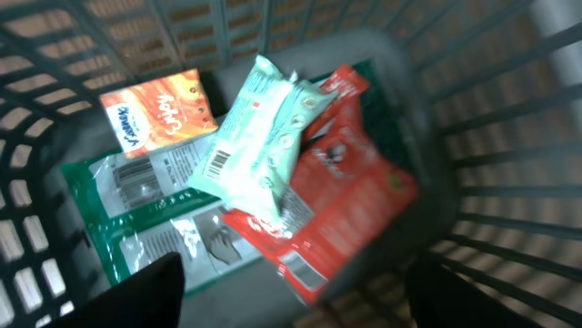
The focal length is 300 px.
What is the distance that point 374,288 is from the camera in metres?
0.259

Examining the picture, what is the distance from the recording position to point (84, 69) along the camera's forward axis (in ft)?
0.630

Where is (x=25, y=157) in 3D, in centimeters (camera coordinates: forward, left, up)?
(22.2, 20.3, 0.6)

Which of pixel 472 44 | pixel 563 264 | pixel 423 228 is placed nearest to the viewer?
pixel 563 264

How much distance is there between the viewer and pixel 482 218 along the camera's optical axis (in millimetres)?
275

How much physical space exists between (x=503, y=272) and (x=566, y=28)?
16.8 centimetres

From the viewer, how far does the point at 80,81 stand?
0.201 m

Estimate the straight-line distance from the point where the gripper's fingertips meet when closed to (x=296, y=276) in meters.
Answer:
0.170

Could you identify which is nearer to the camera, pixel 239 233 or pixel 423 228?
pixel 239 233

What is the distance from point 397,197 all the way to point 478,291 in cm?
19.3

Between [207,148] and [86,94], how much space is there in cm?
9.6

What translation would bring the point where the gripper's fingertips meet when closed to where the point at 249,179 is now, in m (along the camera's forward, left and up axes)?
(0.128, 0.032, 0.023)

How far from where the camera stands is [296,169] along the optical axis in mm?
241

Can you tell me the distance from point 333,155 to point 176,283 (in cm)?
17.2

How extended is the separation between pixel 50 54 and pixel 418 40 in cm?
29.1

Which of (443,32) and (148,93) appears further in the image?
(443,32)

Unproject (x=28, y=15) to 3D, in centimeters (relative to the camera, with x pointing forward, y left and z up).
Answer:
(14.0, 12.7, 7.1)

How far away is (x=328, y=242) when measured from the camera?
0.245 metres

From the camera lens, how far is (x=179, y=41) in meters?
0.205

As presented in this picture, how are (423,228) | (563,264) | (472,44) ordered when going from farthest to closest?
1. (423,228)
2. (472,44)
3. (563,264)

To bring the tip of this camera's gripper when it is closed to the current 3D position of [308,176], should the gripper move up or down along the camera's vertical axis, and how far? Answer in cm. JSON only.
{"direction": "up", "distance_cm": 2.4}

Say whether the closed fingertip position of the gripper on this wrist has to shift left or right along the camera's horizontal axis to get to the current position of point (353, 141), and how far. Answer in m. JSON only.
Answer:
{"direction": "right", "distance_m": 0.050}

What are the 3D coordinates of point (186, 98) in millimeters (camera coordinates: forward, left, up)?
(230, 83, 51)

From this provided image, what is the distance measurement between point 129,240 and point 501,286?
0.282m

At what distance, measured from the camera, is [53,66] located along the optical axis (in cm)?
17.7

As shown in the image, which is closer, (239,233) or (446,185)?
(239,233)

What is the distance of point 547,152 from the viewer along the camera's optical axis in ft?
0.715
